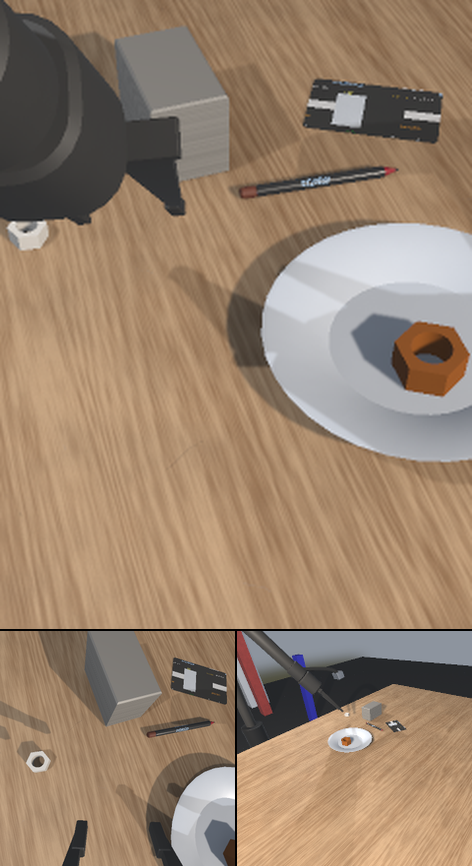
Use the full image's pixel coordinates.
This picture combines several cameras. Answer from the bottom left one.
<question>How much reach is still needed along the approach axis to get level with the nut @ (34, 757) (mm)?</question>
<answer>roughly 69 millimetres</answer>
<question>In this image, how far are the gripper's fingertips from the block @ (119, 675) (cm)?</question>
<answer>roughly 12.3 centimetres</answer>
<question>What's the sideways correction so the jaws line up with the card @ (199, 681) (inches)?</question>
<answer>right: 5.0 inches</answer>
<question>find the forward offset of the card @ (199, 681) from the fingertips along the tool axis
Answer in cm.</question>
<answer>roughly 17.2 centimetres</answer>
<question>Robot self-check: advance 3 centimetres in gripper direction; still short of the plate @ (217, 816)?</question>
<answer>yes</answer>
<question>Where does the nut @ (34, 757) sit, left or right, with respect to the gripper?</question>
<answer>left</answer>
